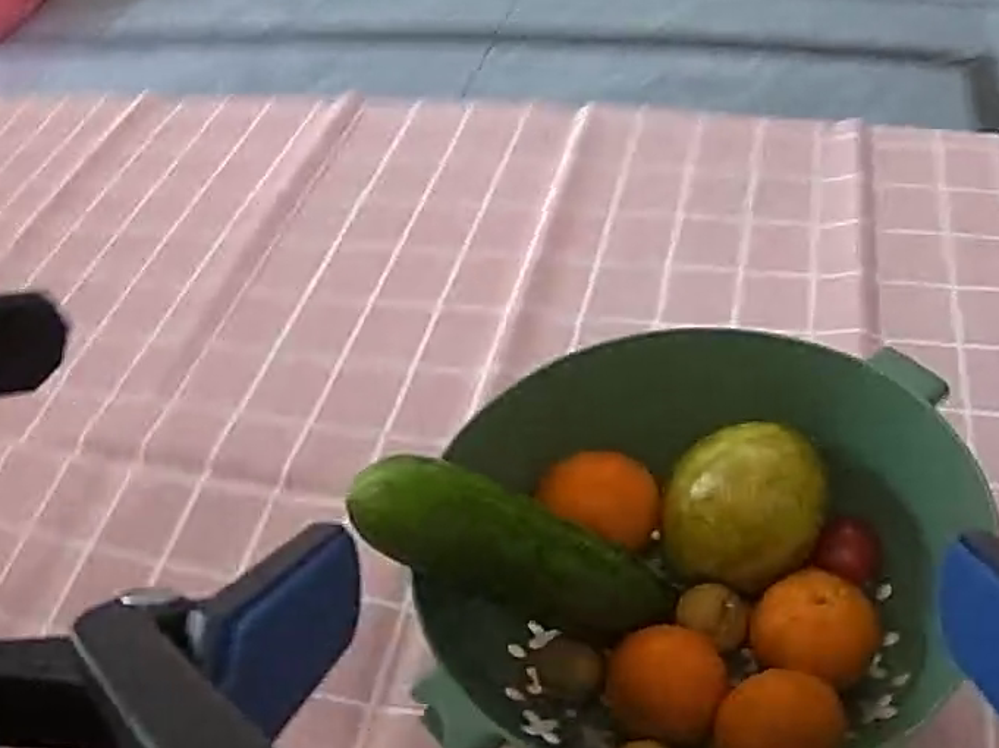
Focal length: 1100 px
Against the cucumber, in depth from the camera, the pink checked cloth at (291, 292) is farther.
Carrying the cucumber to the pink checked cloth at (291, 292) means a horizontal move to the left in the frame.
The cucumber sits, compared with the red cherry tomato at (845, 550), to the left in the photo.
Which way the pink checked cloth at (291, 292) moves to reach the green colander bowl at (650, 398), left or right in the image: right.
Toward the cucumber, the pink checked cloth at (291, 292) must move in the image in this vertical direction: down.
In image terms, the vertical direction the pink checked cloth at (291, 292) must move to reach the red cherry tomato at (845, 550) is down.
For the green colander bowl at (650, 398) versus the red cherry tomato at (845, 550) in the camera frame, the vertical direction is up.
